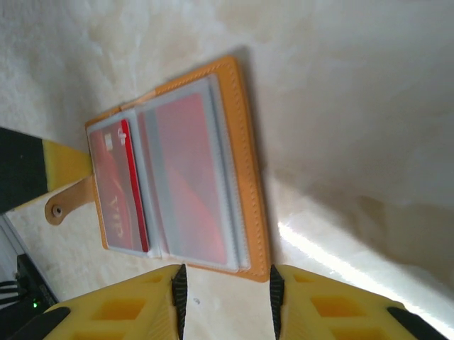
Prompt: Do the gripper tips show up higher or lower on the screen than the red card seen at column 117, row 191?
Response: Lower

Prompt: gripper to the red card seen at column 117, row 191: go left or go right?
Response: Left

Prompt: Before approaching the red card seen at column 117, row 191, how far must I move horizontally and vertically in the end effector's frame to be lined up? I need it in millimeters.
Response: 76 millimeters left; 22 millimeters down

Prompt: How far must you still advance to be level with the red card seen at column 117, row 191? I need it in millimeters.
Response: 98 millimeters

